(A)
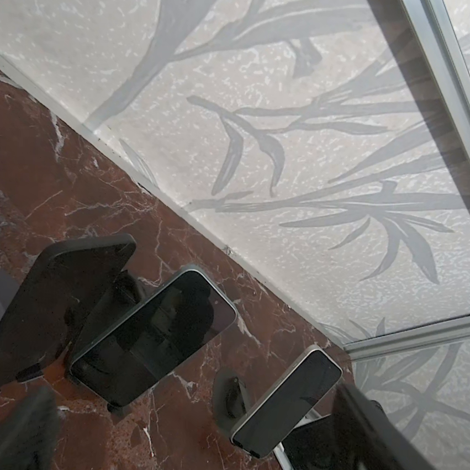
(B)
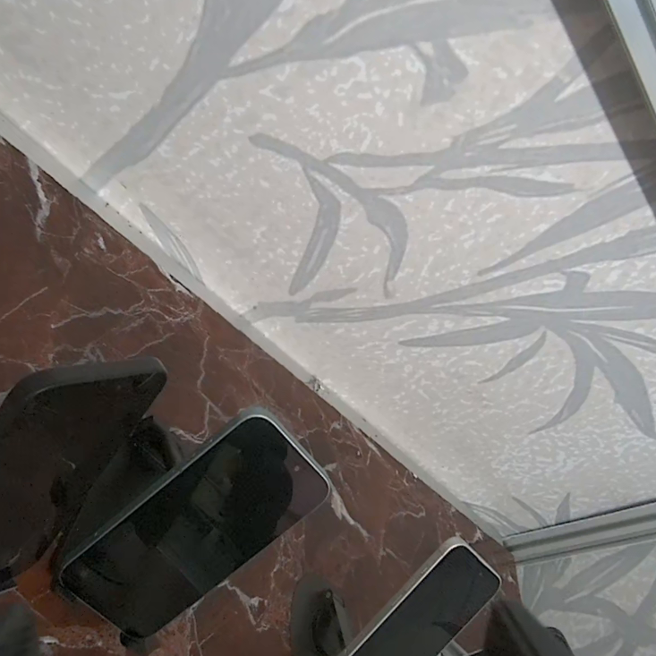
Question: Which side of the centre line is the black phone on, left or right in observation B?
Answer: left

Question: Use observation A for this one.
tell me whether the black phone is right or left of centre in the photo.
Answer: left

